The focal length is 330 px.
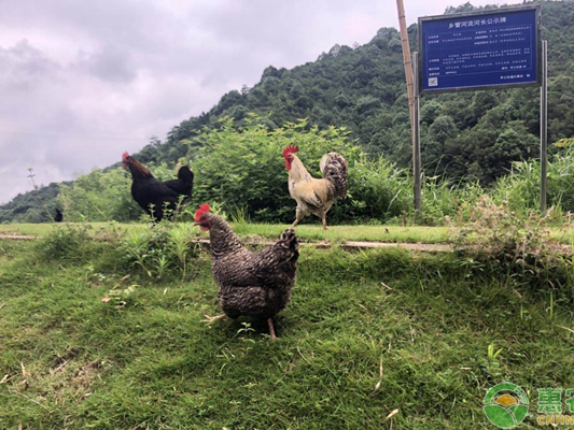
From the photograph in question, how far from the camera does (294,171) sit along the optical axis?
14.0 feet

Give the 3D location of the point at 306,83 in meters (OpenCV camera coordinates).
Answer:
(0.91, -6.08, 14.96)

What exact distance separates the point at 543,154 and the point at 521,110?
4545 millimetres

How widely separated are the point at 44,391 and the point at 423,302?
9.44ft

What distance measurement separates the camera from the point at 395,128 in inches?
388

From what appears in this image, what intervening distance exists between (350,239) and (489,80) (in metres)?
3.27

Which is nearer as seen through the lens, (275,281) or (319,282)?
(275,281)

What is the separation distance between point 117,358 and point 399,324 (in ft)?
7.12

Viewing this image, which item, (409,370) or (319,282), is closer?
(409,370)

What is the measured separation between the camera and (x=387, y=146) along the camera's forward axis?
8.99m

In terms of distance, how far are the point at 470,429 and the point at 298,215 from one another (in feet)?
9.81

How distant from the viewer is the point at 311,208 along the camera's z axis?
4.25m

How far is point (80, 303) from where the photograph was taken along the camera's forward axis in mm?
3141

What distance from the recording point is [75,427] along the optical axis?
2.09 m

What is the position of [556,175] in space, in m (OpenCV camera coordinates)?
(4.33, -0.63, 5.10)

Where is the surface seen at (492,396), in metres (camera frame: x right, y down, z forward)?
(1.19, 1.05, 1.84)

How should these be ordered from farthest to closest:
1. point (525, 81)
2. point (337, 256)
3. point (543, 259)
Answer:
1. point (525, 81)
2. point (337, 256)
3. point (543, 259)

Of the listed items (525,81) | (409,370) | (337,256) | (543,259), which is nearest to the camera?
(409,370)

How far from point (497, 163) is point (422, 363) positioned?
21.4 feet

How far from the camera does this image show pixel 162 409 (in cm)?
208

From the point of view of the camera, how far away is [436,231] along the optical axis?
3555mm

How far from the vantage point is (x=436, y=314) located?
240cm
